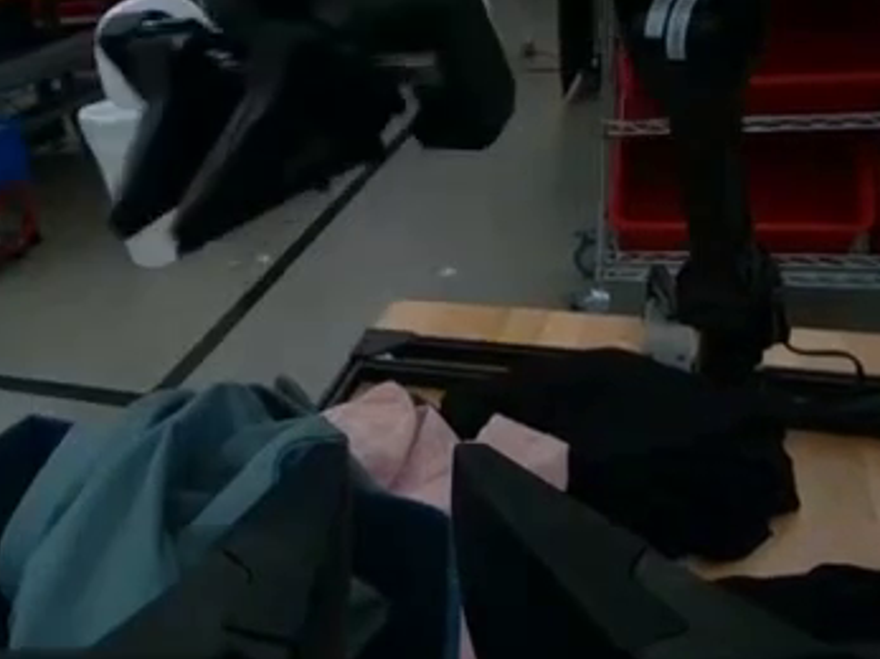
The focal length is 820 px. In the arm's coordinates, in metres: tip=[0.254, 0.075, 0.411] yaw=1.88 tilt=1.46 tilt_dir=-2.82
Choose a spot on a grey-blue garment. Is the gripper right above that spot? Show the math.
Grey-blue garment: pixel (148, 485)
Spot straight below the gripper: below the picture
Offset right in the picture ≈ -0.073 m
Offset up in the picture ≈ 0.113 m
Picture right, in the arm's axes = (cos(yaw), sin(yaw)) = (cos(1.88), sin(1.88)) = (-0.304, 0.953)
Picture up, in the arm's axes = (-sin(yaw), cos(yaw)) = (-0.953, -0.304)
Move = offset right * picture right + offset up * picture up = -0.073 * (-0.304, 0.953) + 0.113 * (-0.953, -0.304) = (-0.085, -0.104) m
Goal = tip + move = (0.254, 0.075) + (-0.085, -0.104) = (0.169, -0.029) m
Length of the move = sqrt((-0.085)^2 + (-0.104)^2) = 0.134 m
Lined up (within 0.02 m)? 0.134 >= 0.02, so no
